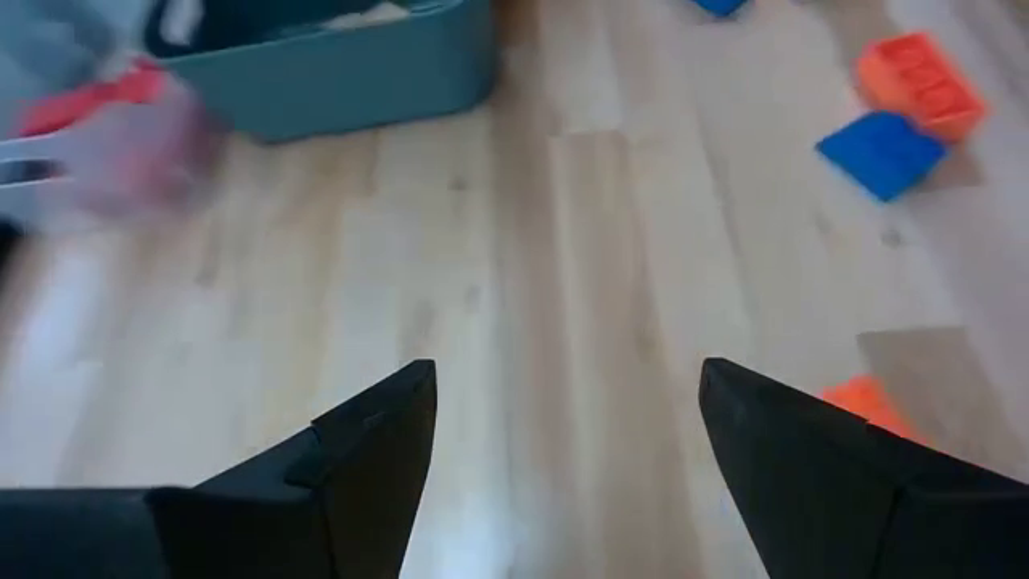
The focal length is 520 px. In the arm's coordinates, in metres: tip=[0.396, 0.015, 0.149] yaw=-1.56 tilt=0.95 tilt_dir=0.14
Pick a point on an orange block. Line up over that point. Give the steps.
Orange block: pixel (912, 82)
Spot straight below the gripper: (603, 515)
Offset right in the picture: about 0.183 m
Offset up in the picture: about 0.201 m
Picture right, in the arm's axes = (cos(yaw), sin(yaw)) = (cos(-1.56), sin(-1.56)) = (0.011, -1.000)
Picture up, in the arm's axes = (-sin(yaw), cos(yaw)) = (1.000, 0.011)
Move = offset right * picture right + offset up * picture up = 0.183 * (0.011, -1.000) + 0.201 * (1.000, 0.011) = (0.203, -0.181) m
Goal = tip + move = (0.396, 0.015) + (0.203, -0.181) = (0.599, -0.166) m
Length of the move = sqrt(0.203^2 + (-0.181)^2) = 0.272 m
Lined up already (within 0.02 m)? 0.272 >= 0.02, so no
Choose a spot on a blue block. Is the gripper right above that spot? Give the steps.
Blue block: pixel (888, 155)
Spot straight below the gripper: (603, 515)
Offset right in the picture: about 0.160 m
Offset up in the picture: about 0.159 m
Picture right, in the arm's axes = (cos(yaw), sin(yaw)) = (cos(-1.56), sin(-1.56)) = (0.011, -1.000)
Picture up, in the arm's axes = (-sin(yaw), cos(yaw)) = (1.000, 0.011)
Move = offset right * picture right + offset up * picture up = 0.160 * (0.011, -1.000) + 0.159 * (1.000, 0.011) = (0.161, -0.158) m
Goal = tip + move = (0.396, 0.015) + (0.161, -0.158) = (0.557, -0.143) m
Length of the move = sqrt(0.161^2 + (-0.158)^2) = 0.226 m
Lined up (within 0.02 m)? 0.226 >= 0.02, so no
